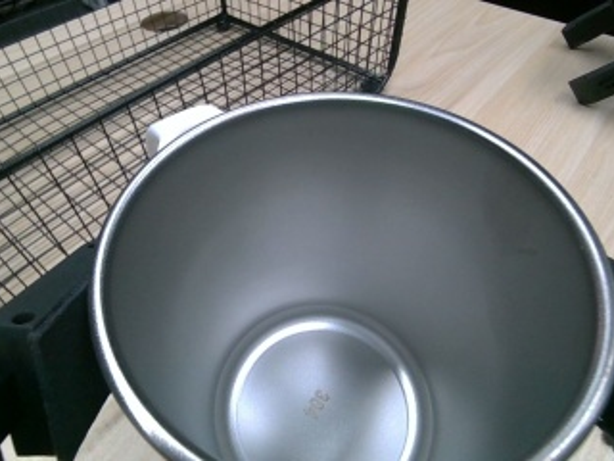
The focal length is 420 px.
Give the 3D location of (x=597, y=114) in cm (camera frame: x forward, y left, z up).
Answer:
(35.2, -24.3, 9.7)

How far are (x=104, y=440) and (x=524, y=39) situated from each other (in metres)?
0.506

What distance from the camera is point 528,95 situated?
37.4 centimetres

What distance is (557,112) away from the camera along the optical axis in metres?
0.356

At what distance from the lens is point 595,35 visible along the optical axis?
1.300 ft

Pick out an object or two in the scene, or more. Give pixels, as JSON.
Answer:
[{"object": "basket", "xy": [33, 145]}, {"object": "mug", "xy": [348, 289]}]

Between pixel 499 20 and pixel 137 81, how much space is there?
0.394 metres

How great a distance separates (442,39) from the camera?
0.440m

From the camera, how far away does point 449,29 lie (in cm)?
45.5

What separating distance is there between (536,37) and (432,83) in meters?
0.151

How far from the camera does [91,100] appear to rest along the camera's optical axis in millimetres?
356

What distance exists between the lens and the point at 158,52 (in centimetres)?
41.0

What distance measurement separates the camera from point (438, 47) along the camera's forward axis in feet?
1.411

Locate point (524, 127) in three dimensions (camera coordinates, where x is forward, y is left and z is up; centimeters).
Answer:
(34.5, -17.8, 8.4)
